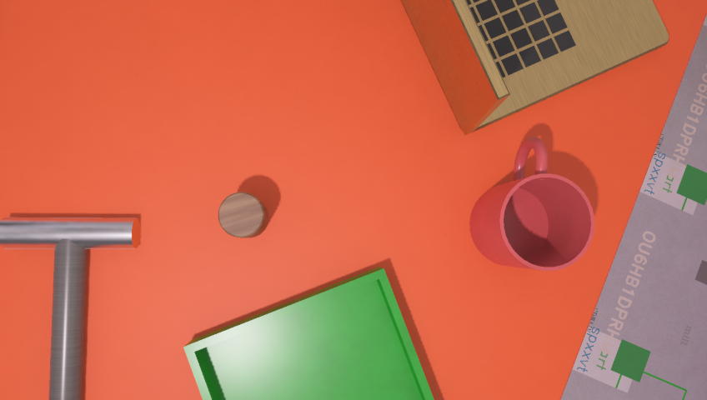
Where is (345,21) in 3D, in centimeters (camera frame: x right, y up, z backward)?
(-0.7, 16.9, -55.0)

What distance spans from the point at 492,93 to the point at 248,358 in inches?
12.63

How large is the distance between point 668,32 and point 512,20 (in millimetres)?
163

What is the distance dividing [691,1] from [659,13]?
47mm

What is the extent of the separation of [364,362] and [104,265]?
248 mm

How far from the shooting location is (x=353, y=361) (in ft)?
1.723

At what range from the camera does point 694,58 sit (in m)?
1.222

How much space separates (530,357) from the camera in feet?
1.774

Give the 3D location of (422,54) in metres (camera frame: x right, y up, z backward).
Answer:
(0.066, 0.139, -0.553)

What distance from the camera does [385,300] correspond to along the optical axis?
20.43 inches

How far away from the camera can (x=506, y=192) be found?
46.8 centimetres

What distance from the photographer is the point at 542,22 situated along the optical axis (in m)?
0.551

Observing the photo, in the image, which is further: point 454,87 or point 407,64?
point 407,64

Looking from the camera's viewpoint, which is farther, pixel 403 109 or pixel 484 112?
pixel 403 109

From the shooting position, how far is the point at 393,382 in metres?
0.526

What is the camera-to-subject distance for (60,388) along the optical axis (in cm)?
48.3

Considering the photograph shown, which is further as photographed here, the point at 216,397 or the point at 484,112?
the point at 216,397
